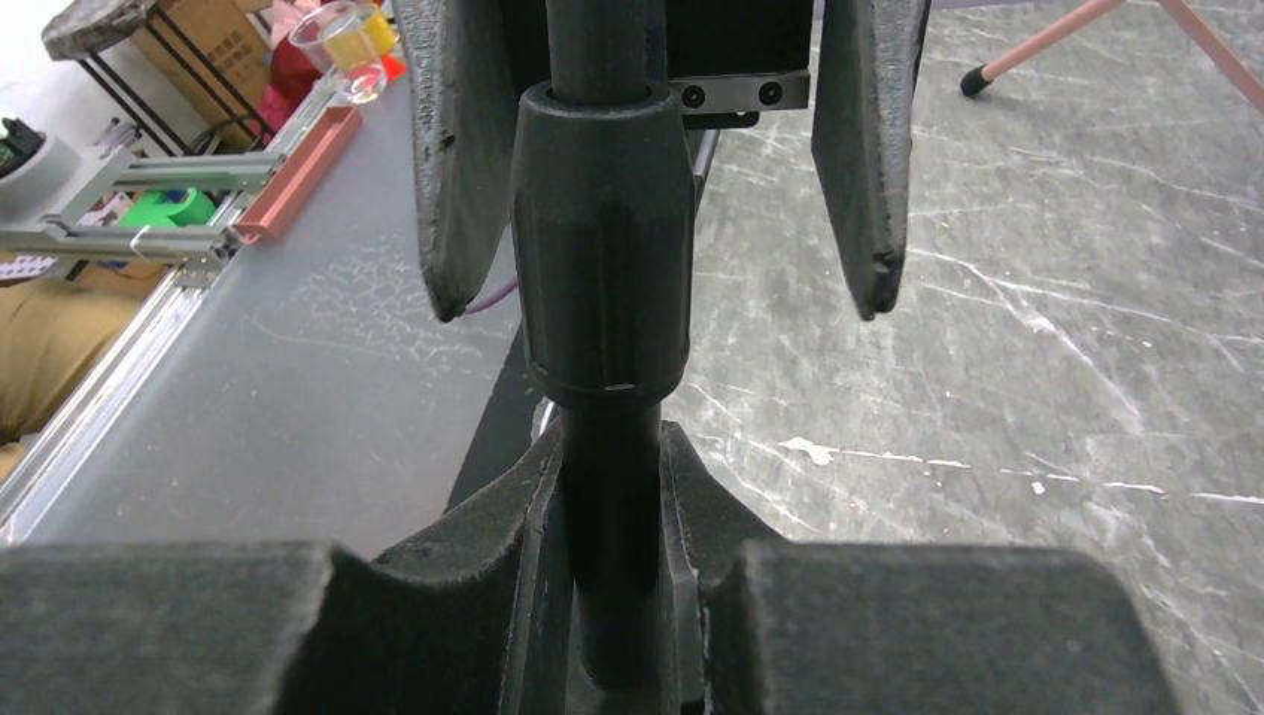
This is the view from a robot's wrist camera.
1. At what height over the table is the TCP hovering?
27.3 cm
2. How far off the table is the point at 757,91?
29.8 cm
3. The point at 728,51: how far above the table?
30.6 cm
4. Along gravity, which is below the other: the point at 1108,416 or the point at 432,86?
the point at 1108,416
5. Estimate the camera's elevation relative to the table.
40.2 cm
